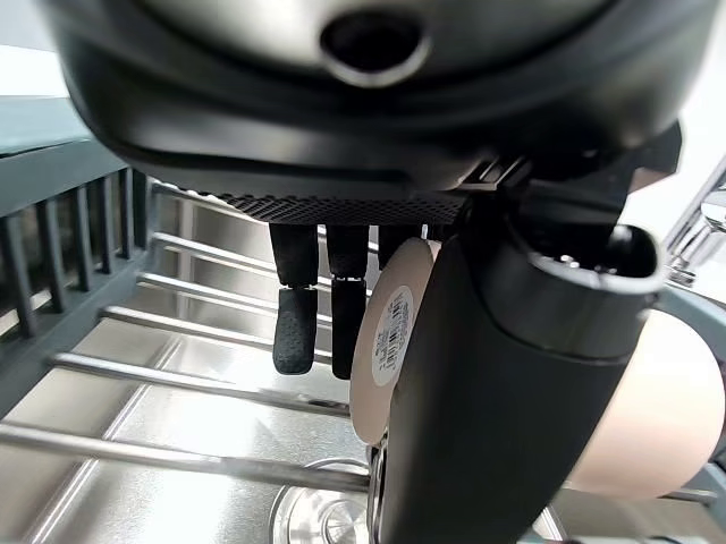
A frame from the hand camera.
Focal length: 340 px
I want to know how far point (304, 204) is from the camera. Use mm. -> 87
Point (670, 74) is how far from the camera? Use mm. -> 46
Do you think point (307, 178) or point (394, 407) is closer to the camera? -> point (307, 178)
